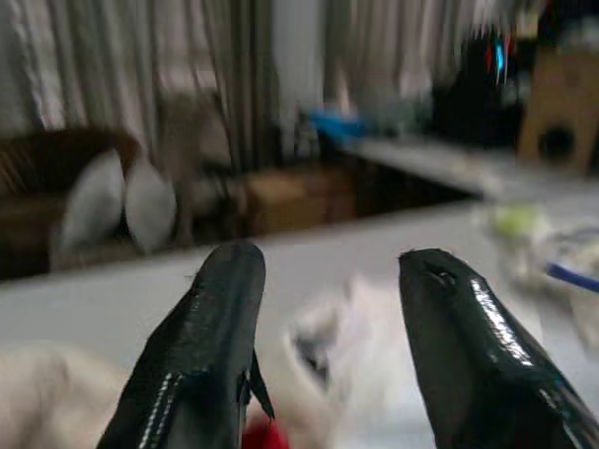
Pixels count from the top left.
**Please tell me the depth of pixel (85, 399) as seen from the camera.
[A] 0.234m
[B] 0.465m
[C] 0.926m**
[A] 0.234m

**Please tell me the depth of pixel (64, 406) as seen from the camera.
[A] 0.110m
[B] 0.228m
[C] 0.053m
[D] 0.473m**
[B] 0.228m

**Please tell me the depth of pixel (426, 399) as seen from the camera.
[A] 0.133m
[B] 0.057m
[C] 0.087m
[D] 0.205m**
[C] 0.087m

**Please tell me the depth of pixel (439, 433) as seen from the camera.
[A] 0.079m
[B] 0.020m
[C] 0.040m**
[A] 0.079m

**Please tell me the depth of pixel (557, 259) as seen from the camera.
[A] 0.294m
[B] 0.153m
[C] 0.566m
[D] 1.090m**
[C] 0.566m

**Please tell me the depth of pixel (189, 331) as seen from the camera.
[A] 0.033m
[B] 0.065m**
[B] 0.065m

